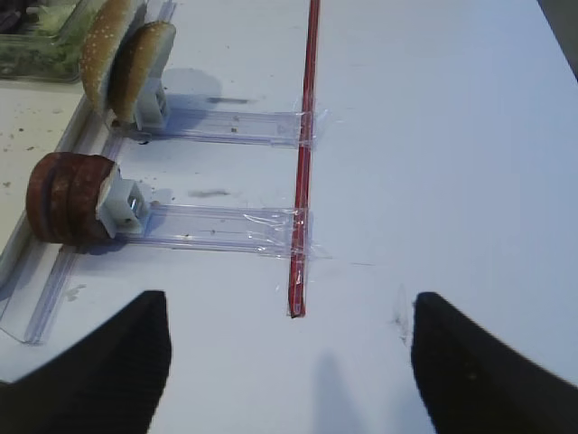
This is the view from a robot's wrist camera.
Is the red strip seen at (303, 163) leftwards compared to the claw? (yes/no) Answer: No
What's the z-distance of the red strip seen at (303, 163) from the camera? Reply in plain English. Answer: The photo places the red strip seen at (303, 163) at a depth of 14.8 inches.
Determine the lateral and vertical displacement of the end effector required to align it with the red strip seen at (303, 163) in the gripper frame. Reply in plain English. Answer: To center the red strip seen at (303, 163) on the tool axis, the gripper moves 0.5 inches to the right and 1.3 inches down.
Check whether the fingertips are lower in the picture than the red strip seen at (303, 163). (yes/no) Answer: Yes.
